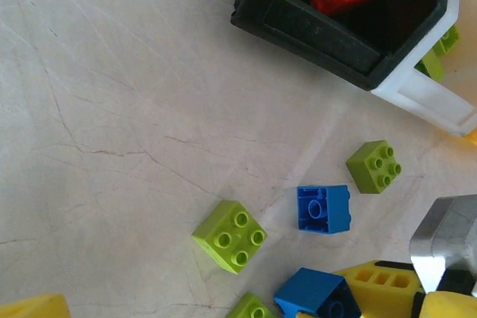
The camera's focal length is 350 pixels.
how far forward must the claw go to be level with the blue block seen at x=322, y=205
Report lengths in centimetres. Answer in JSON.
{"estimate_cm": 13.7}
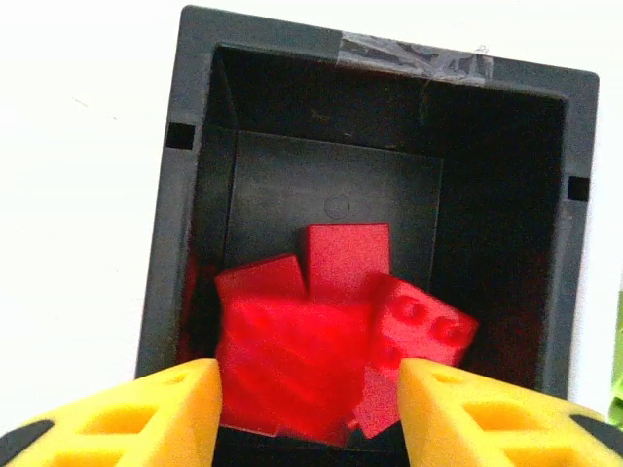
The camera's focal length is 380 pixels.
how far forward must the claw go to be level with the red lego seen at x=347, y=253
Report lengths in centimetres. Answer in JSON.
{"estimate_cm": 6.1}
